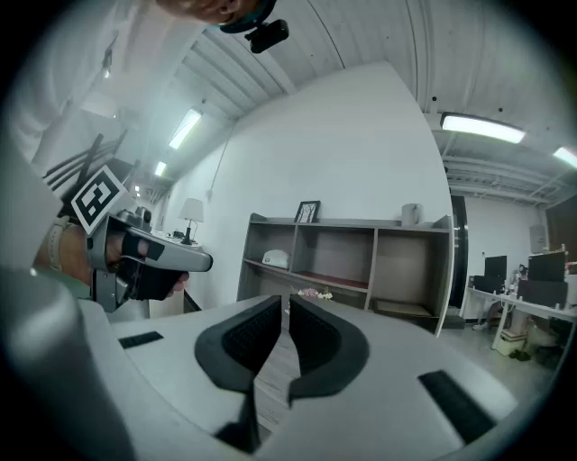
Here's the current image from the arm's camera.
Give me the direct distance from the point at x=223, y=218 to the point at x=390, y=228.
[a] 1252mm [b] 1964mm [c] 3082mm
[a] 1252mm

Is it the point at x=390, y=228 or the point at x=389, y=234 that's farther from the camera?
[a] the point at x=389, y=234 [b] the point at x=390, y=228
[a] the point at x=389, y=234

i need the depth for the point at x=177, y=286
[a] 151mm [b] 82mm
[a] 151mm

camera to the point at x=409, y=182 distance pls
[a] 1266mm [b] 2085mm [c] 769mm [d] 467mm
[d] 467mm

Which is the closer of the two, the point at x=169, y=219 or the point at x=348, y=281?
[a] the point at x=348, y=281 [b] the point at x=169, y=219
[a] the point at x=348, y=281

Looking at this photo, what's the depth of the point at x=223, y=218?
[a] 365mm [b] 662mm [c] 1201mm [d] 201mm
[c] 1201mm

